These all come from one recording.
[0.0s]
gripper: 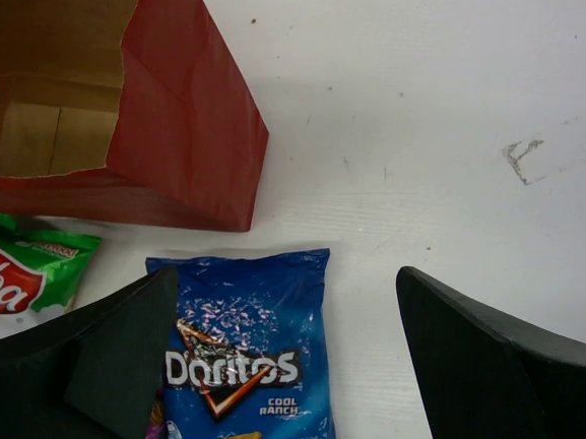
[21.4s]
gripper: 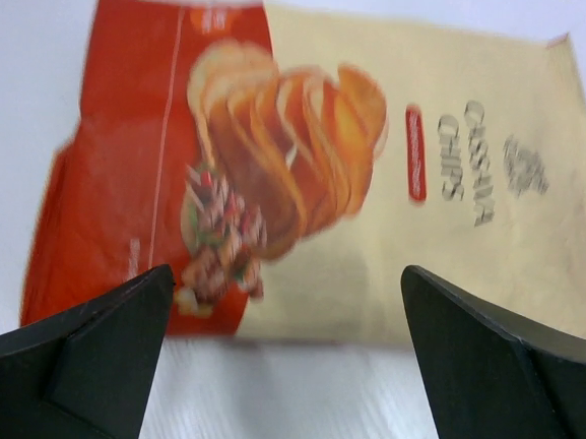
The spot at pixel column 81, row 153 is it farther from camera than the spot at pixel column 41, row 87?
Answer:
nope
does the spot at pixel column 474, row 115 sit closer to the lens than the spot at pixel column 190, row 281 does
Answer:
nope
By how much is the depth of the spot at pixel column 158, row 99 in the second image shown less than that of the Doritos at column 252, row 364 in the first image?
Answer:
188 millimeters
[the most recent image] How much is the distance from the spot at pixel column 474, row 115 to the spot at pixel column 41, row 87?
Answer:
roughly 249 millimeters
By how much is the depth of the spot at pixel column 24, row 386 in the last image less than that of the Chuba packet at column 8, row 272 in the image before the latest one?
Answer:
307 millimeters
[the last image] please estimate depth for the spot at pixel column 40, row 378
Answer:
roughly 70 millimeters
